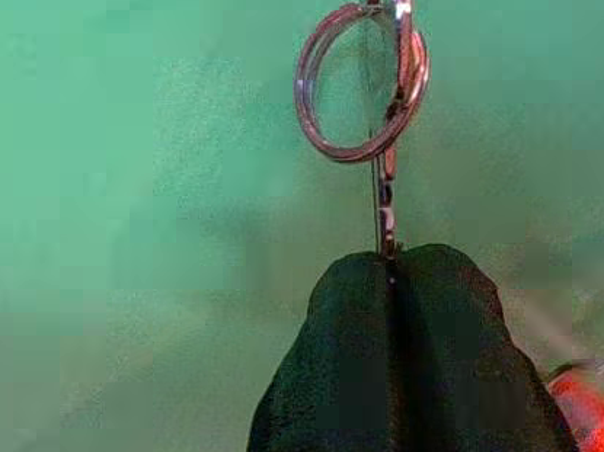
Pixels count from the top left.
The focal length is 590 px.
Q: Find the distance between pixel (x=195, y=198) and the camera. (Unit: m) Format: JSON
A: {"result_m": 0.119}
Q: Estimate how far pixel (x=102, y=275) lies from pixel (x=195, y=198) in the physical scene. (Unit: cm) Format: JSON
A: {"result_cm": 3.2}
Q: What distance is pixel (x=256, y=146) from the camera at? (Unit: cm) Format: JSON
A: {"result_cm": 11.1}
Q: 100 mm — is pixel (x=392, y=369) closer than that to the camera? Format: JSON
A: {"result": true}
